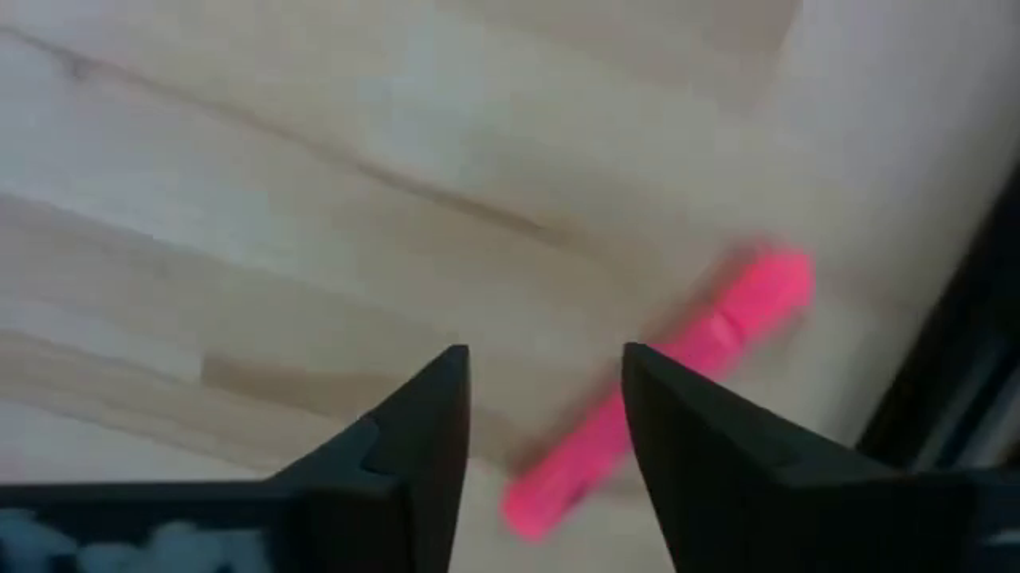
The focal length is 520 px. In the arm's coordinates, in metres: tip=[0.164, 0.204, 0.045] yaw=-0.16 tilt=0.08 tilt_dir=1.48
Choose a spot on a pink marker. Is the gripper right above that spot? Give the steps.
Pink marker: at (700, 344)
Where the gripper would land: (542, 294)
Offset right in the picture ≈ 0.047 m
Offset up in the picture ≈ -0.013 m
Picture right, in the arm's axes = (cos(yaw), sin(yaw)) = (cos(-0.16), sin(-0.16)) = (0.987, -0.159)
Picture up, in the arm's axes = (-sin(yaw), cos(yaw)) = (0.159, 0.987)
Move = offset right * picture right + offset up * picture up = 0.047 * (0.987, -0.159) + (-0.013) * (0.159, 0.987) = (0.044, -0.020) m
Goal = tip + move = (0.164, 0.204) + (0.044, -0.020) = (0.208, 0.184) m
Length of the move = sqrt(0.044^2 + (-0.020)^2) = 0.048 m
Lined up (within 0.02 m)? 0.048 >= 0.02, so no
